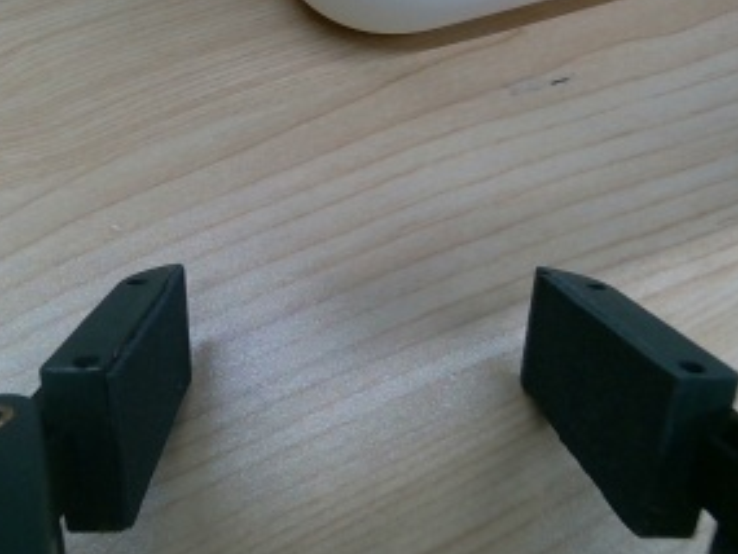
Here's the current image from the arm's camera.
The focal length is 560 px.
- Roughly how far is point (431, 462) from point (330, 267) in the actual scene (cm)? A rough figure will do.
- approx 4 centimetres
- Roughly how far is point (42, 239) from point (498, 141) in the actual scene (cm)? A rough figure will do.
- approx 11 centimetres
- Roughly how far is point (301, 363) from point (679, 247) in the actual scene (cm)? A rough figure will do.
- approx 9 centimetres
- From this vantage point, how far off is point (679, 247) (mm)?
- Looks like 131 millimetres.
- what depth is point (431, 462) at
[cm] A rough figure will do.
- About 10 centimetres from the camera.
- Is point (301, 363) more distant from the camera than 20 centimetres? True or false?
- false
